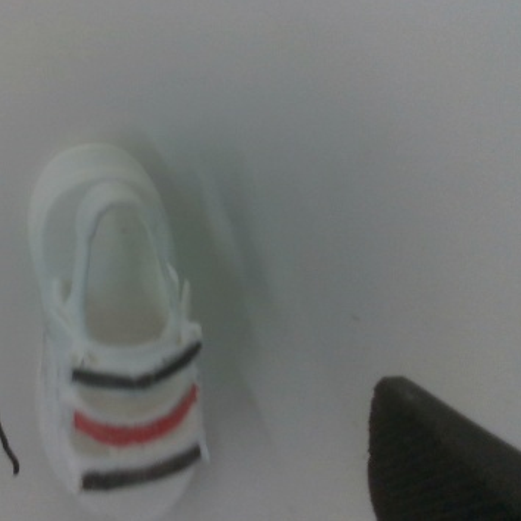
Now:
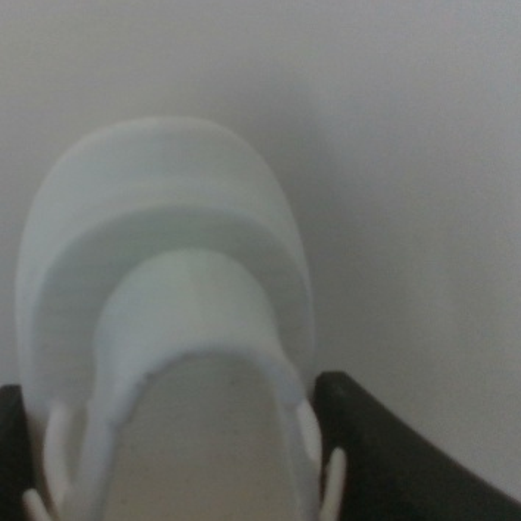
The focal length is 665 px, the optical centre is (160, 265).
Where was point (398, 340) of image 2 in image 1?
[258, 313]
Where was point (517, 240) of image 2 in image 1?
[311, 248]
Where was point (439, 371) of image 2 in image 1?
[285, 330]
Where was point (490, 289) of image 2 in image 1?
[303, 277]
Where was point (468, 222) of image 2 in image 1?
[283, 241]
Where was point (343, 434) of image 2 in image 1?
on the gripper
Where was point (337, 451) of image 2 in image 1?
on the gripper
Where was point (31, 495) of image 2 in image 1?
on the gripper
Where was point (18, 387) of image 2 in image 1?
on the gripper
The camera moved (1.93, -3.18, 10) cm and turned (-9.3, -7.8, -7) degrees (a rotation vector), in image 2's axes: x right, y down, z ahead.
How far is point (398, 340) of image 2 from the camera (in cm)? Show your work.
In image 1: (258, 313)
Lens distortion: small
Corrected for the turn = (258, 313) rotated by (9.3, 7.8, 7) degrees = (353, 222)
Parallax in y = 222 - 340 = -118 px
Pixels from centre = 222 - 265 = -43 px
Depth = (focal length * move down - pixels from centre * move ahead) / parallax = (665 * (-3.18) - (-43) * 10) / (-118) = (-2114.7 - (-430)) / (-118) = -1684.7 / (-118) = 14.3 cm
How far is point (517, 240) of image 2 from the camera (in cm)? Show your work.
In image 1: (311, 248)
Lens distortion: small
Corrected for the turn = (311, 248) rotated by (9.3, 7.8, 7) degrees = (421, 161)
Parallax in x = 421 - 517 = -96 px
Pixels from centre = 421 - 160 = 261 px
Depth = (focal length * move right - pixels from centre * move ahead) / parallax = (665 * 1.93 - 261 * 10) / (-96) = (1283.45 - 2610) / (-96) = -1326.55 / (-96) = 13.8 cm
